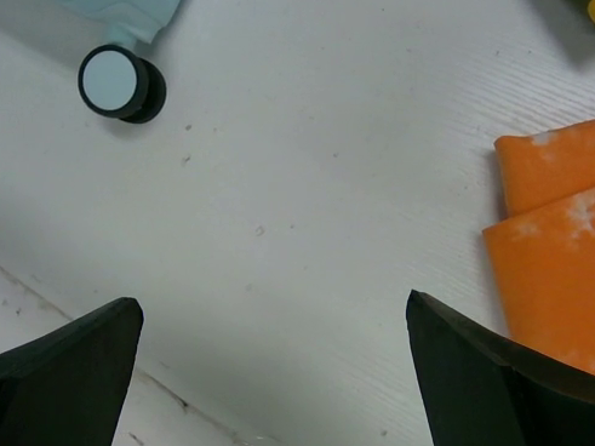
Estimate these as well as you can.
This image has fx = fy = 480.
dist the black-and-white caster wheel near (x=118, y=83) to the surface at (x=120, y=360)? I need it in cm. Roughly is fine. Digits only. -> 29
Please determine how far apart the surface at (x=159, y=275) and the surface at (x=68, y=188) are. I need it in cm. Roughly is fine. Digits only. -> 13
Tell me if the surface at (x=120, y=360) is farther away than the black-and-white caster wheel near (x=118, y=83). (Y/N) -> N
